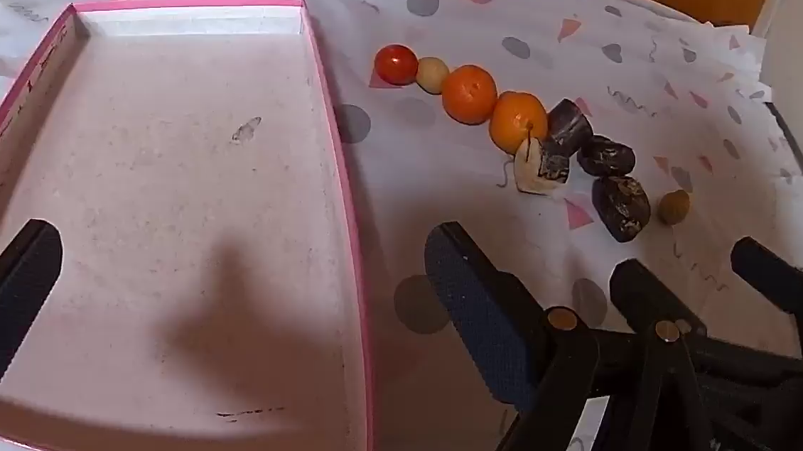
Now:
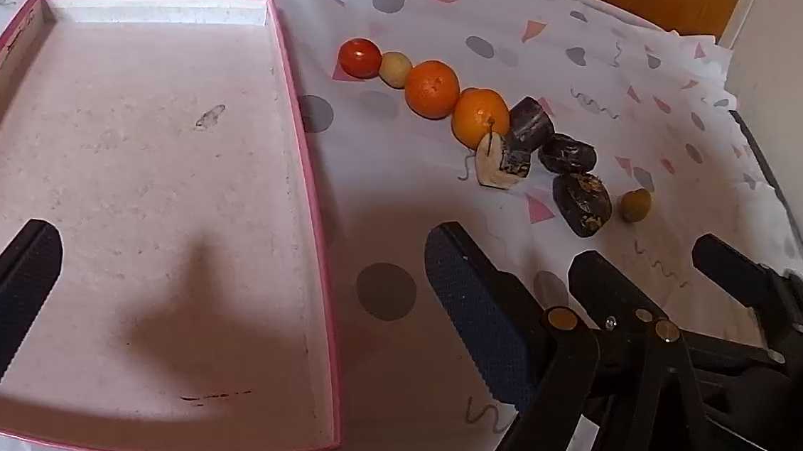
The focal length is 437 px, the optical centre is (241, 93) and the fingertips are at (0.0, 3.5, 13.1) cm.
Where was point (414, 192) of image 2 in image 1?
[451, 201]
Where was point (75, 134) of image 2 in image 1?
[110, 152]
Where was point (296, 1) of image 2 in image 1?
[330, 8]
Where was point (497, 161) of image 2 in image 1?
[536, 166]
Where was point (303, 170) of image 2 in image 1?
[340, 182]
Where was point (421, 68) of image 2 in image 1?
[457, 73]
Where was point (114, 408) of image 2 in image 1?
[148, 424]
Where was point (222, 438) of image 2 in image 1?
out of view
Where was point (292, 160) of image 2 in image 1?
[329, 172]
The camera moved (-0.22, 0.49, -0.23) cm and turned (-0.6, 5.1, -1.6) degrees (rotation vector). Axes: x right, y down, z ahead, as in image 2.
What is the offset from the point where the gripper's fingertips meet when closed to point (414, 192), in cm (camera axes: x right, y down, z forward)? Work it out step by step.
Same point in image 1: (451, 201)
Lens distortion: too large to triangulate
Depth ≈ 23.0 cm
Right of the camera ≈ 9.8 cm
Down from the camera ≈ 5.6 cm
From the fingertips = (right, down, depth) − fingertips = (9.8, 5.6, 23.0) − (0.0, 3.5, 13.1) = (9.8, 2.1, 9.9) cm
Between the fingers? no
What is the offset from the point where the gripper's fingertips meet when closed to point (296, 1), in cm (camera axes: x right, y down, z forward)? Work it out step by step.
Same point in image 1: (330, 8)
Lens distortion: small
Corrected for the turn = (330, 8) rotated by (0.6, -5.1, 1.6) degrees = (293, 6)
Disparity in y = 6 − 1 = 5 px, too small to triangulate
Depth ≈ 35.9 cm
Right of the camera ≈ 4.6 cm
Down from the camera ≈ -7.7 cm
From the fingertips = (right, down, depth) − fingertips = (4.6, -7.7, 35.9) − (0.0, 3.5, 13.1) = (4.6, -11.2, 22.8) cm
Between the fingers? no
